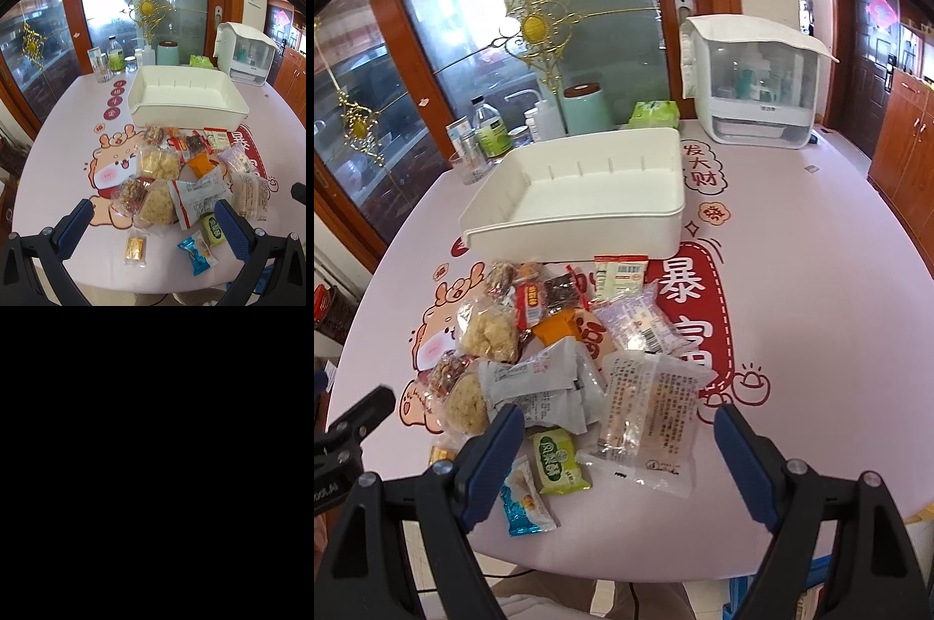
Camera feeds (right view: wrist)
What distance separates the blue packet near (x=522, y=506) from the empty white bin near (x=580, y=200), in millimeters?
around 452 mm
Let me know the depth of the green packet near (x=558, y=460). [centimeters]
around 24.3 cm
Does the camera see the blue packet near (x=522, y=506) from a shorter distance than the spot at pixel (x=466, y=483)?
no
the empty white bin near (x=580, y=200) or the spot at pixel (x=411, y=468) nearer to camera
the spot at pixel (x=411, y=468)
